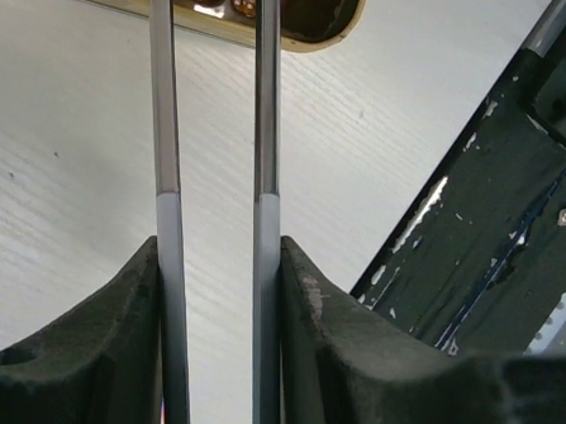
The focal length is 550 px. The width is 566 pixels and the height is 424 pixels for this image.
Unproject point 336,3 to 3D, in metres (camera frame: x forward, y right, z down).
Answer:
(0.198, 0.019, -0.076)

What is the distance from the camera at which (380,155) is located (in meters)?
0.28

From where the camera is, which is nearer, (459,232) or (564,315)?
(459,232)

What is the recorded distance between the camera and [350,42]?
25.4cm

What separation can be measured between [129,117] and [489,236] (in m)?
0.20

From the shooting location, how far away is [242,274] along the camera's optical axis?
10.61 inches

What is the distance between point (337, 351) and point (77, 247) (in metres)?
0.19

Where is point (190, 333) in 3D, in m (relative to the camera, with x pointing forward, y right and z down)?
(0.270, -0.046, 0.059)

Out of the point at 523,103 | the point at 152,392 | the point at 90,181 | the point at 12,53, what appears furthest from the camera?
the point at 523,103

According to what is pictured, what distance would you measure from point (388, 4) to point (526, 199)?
13.3 centimetres

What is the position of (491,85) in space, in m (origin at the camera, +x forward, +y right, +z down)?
(0.285, 0.105, -0.065)

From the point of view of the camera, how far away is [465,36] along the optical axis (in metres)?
0.27

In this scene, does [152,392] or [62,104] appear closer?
[152,392]

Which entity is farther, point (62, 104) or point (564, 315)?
point (564, 315)

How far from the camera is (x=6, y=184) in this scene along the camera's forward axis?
221mm

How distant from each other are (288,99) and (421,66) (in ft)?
0.23

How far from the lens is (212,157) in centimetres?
24.8

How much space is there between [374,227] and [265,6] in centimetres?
17.6

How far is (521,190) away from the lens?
12.08 inches

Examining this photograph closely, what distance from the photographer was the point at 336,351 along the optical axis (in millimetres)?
76

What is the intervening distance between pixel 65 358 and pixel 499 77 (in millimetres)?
272

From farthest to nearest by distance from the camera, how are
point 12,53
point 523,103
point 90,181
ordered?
point 523,103 → point 90,181 → point 12,53

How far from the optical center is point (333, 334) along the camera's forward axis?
0.276 ft
